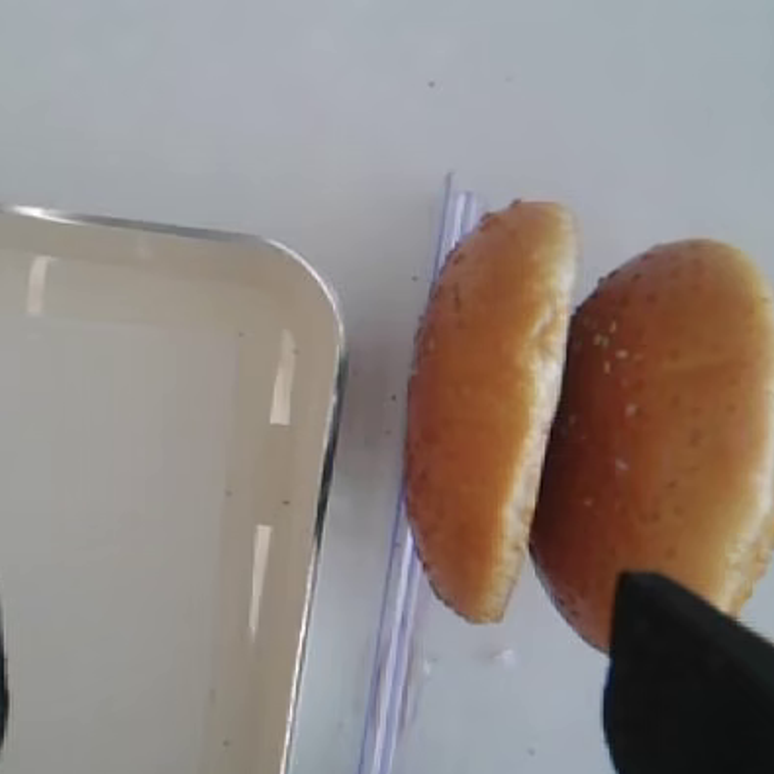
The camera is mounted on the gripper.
Should the end effector go left or right so it's aligned with the bun at (483, 392)?
Answer: Right
Whether the tray at (73, 406) is to the gripper's right. (Y/N)
Answer: N
